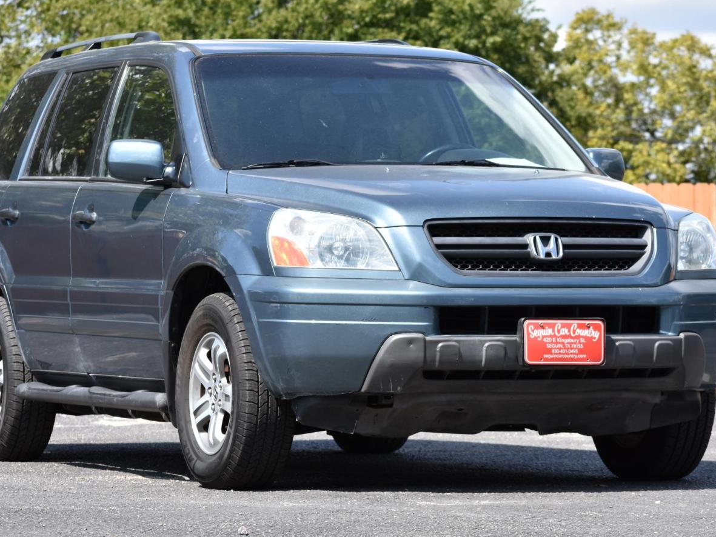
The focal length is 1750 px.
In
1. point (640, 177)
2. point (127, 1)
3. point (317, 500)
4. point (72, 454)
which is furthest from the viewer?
point (640, 177)

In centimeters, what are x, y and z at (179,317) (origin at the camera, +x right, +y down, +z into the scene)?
(-79, 22, 770)

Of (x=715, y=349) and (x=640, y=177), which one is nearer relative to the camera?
(x=715, y=349)

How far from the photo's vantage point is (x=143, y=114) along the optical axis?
8.33 metres

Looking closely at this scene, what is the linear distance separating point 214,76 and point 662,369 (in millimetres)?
2475

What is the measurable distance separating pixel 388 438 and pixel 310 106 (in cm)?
254

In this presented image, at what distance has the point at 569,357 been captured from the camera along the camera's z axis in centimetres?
692

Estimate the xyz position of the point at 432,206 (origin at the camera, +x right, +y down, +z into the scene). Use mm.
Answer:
(295, -246, 6915)

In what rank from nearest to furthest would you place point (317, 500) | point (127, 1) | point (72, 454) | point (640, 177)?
point (317, 500), point (72, 454), point (127, 1), point (640, 177)

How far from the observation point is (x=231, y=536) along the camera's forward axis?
579cm

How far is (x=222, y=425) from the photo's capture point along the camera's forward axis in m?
7.29

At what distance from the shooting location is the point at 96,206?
8.29 m

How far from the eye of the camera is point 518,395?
703cm

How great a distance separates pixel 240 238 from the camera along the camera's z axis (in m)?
7.06

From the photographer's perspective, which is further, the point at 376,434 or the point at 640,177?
the point at 640,177

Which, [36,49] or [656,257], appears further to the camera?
[36,49]

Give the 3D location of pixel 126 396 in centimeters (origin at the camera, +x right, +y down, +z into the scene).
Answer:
(-107, 59, 804)

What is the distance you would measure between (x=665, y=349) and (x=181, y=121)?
2.40 metres

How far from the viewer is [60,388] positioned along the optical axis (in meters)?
8.53

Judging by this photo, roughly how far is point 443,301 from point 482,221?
15.4 inches

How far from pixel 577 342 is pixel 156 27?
36549mm

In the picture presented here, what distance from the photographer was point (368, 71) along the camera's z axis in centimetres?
835

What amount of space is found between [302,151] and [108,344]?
4.51 ft
